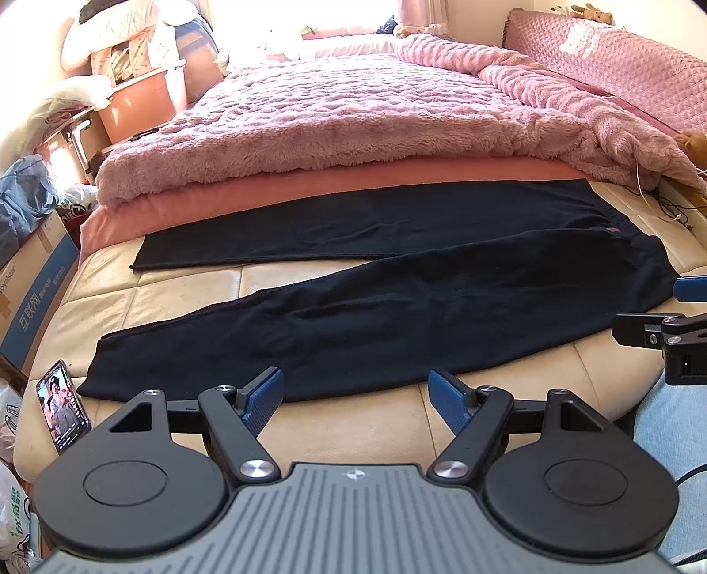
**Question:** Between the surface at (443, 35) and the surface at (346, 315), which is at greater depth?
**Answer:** the surface at (443, 35)

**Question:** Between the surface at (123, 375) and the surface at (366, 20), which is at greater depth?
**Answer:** the surface at (366, 20)

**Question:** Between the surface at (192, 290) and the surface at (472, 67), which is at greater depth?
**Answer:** the surface at (472, 67)

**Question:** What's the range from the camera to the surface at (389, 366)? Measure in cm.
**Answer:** approx. 31.1 cm

